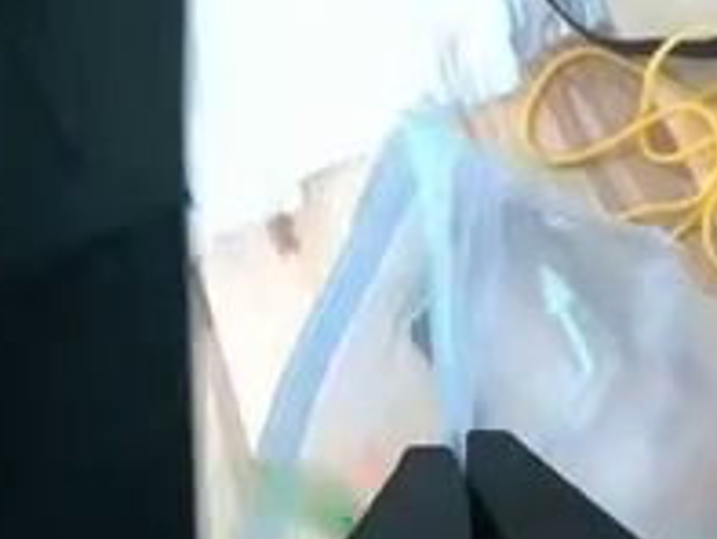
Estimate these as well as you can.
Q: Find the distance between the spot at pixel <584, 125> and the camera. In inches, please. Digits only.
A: 15.0
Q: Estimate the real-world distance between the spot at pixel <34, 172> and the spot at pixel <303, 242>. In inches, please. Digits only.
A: 13.5
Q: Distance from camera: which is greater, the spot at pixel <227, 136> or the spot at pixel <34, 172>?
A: spot at pixel <227, 136>
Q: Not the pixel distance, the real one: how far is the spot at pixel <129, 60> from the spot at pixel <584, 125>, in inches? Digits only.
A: 12.1
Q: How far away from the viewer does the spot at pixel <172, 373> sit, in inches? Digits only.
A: 3.7
